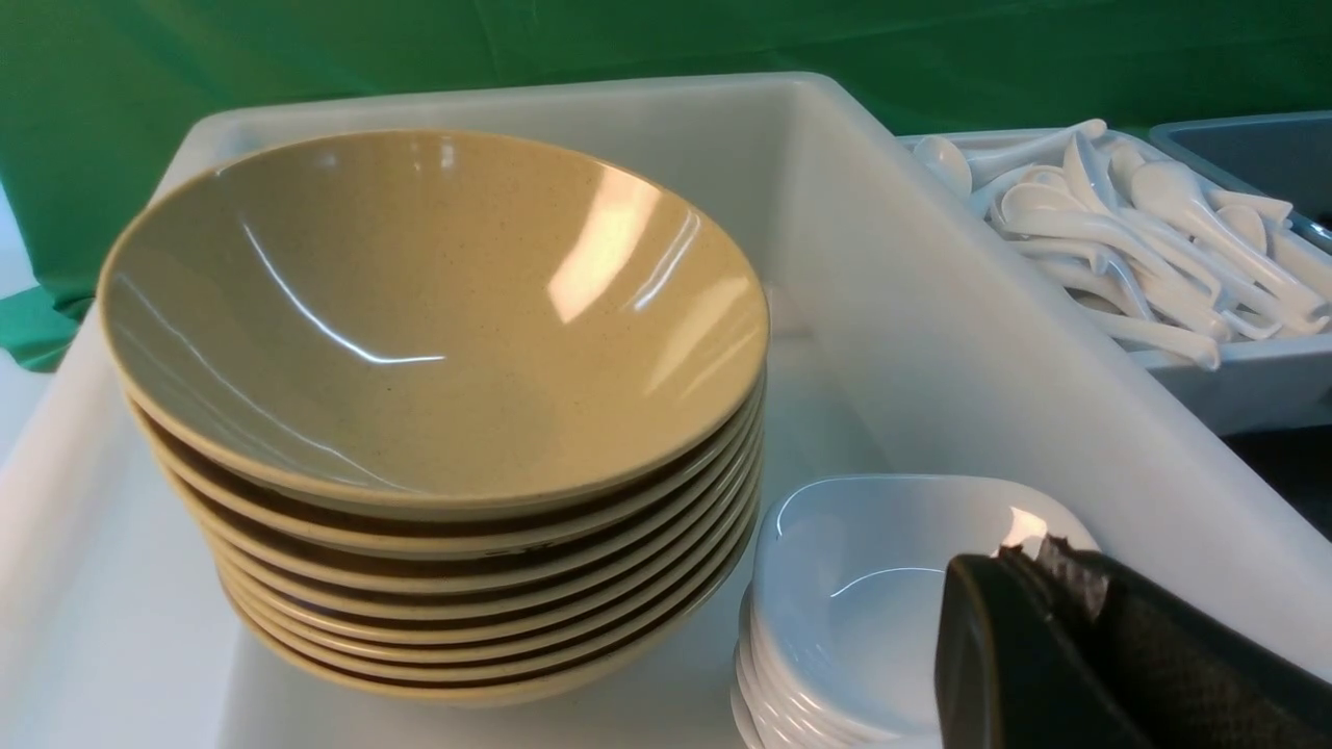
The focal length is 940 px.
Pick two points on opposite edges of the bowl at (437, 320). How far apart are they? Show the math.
Actual size ≈ 20.4 cm
Edges: (104, 325), (767, 325)
Size in the image = 767 - 104 = 663 px
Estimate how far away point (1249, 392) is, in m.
0.507
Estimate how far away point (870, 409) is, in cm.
54.8
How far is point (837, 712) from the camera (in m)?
0.296
